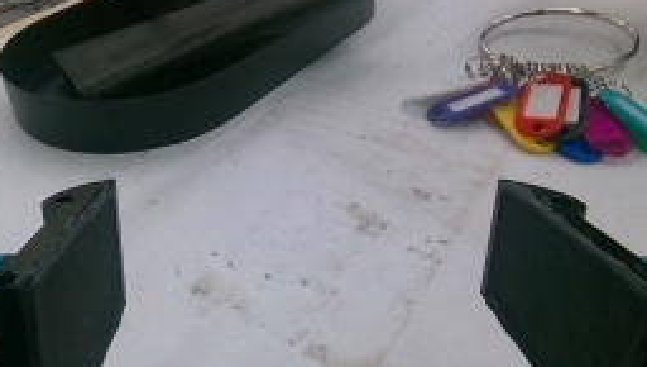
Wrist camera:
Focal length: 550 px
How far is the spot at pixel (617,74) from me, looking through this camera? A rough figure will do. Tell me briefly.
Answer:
Roughly 35 cm.
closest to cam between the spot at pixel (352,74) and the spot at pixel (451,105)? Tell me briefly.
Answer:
The spot at pixel (451,105) is closer to the camera.
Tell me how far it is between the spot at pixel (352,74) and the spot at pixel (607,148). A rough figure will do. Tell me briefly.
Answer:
Around 14 cm, point to point.
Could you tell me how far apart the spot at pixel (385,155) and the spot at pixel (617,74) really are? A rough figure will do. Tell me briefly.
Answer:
They're about 16 cm apart.
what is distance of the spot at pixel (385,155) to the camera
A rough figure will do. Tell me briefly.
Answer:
28 cm or so.
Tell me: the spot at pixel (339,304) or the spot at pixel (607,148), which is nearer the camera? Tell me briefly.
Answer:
It's the spot at pixel (339,304).
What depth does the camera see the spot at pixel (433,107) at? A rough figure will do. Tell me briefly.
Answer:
Roughly 30 cm from the viewpoint.
